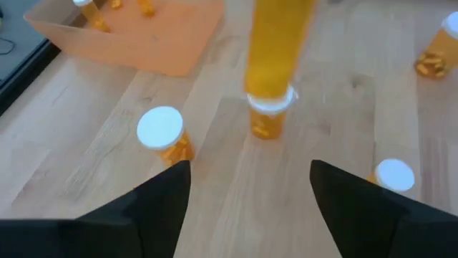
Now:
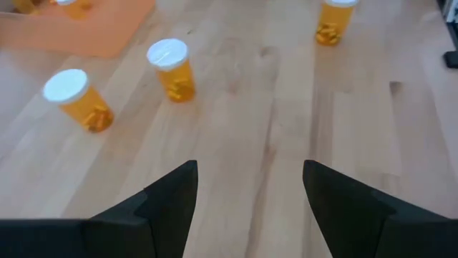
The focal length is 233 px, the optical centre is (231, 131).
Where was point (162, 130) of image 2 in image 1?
[249, 173]
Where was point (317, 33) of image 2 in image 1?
[418, 62]
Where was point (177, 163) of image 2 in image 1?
[271, 216]
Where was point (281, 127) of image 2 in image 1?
hidden
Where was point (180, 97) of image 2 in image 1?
[268, 134]
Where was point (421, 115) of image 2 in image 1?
out of view
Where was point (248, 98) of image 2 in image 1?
[344, 140]
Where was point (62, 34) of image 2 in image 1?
[135, 52]
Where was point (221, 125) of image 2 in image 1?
hidden
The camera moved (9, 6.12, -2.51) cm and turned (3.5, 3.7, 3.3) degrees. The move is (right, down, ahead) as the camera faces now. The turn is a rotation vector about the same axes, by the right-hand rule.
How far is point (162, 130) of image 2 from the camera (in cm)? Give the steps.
Match in image 1: (249, 173)
Lens distortion: small
With the camera's turn undone = (249, 173) rotated by (-3.5, -3.7, -3.3) degrees = (237, 187)
Disparity in x = 237 - 162 = 75 px
Pixels from centre = 237 - 231 = 6 px
Depth = (focal length * move right - pixels from centre * move ahead) / disparity = (233 * 9 - 6 * (-2.51)) / 75 = (2097 - (-15.06)) / 75 = 2112.06 / 75 = 28.2 cm
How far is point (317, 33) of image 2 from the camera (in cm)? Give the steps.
Match in image 1: (418, 62)
Lens distortion: small
With the camera's turn undone = (418, 62) rotated by (-3.5, -3.7, -3.3) degrees = (388, 71)
Disparity in x = 388 - 317 = 71 px
Pixels from centre = 388 - 231 = 157 px
Depth = (focal length * move right - pixels from centre * move ahead) / disparity = (233 * 9 - 157 * (-2.51)) / 71 = (2097 - (-394.07)) / 71 = 2491.07 / 71 = 35.1 cm
